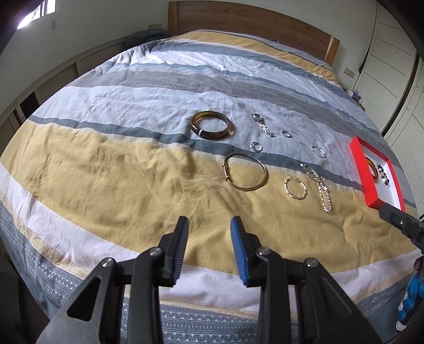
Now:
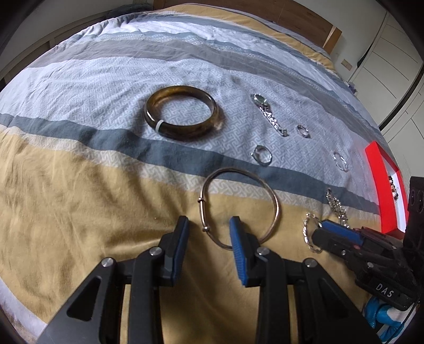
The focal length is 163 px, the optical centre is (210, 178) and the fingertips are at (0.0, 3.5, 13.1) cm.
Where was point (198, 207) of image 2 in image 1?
[222, 168]
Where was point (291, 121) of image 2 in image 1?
[278, 128]
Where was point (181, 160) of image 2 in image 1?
[212, 148]
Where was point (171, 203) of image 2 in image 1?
[207, 165]
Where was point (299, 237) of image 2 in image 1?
[282, 188]
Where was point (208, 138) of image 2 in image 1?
[226, 138]
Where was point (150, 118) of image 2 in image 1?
[194, 128]
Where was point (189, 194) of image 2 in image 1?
[217, 163]
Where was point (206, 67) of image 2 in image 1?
[222, 97]
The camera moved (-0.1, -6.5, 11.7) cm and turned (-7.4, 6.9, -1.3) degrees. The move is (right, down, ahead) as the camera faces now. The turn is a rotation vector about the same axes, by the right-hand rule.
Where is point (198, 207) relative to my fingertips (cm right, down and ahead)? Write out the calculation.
In image 1: (222, 168)
Lens distortion: small
With the camera's turn undone = (222, 168) rotated by (7.4, -6.9, 1.3) degrees = (203, 147)
Disparity in y = 147 − 207 = -60 px
Pixels from centre = 147 − 178 = -31 px
Depth = (focal length × move down − pixels from centre × move ahead) ÷ disparity = (163 × (-6.5) − (-31) × 11.7) ÷ (-60) = (-1059.5 − (-362.7)) ÷ (-60) = -696.8 ÷ (-60) = 11.6 cm
Right of the camera = (x − centre x) × depth ÷ focal length = (198 − 210) × 11.6 ÷ 163 = -0.9 cm
Down from the camera = (y − centre y) × depth ÷ focal length = (207 − 178) × 11.6 ÷ 163 = 2.1 cm
From the fingertips = (right, down, depth) − fingertips = (-0.9, 2.1, 11.6) − (0.0, 3.5, 13.1) = (-0.9, -1.4, -1.5) cm
Between the fingers? maybe
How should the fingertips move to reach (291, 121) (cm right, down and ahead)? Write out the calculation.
In image 1: (278, 128)
Lens distortion: large, but it has little effect on this depth
With the camera's turn undone = (278, 128) rotated by (7.4, -6.9, 1.3) degrees = (260, 108)
Disparity in x = 260 − 291 = -31 px
Pixels from centre = 260 − 210 = 50 px
Depth = (focal length × move right − pixels from centre × move ahead) ÷ disparity = (163 × (-0.1) − 50 × 11.7) ÷ (-31) = (-16.3 − 585) ÷ (-31) = -601.3 ÷ (-31) = 19.4 cm
Right of the camera ≈ 11.2 cm
Down from the camera ≈ -7.9 cm
From the fingertips = (right, down, depth) − fingertips = (11.2, -7.9, 19.4) − (0.0, 3.5, 13.1) = (11.2, -11.4, 6.3) cm
Between the fingers? no
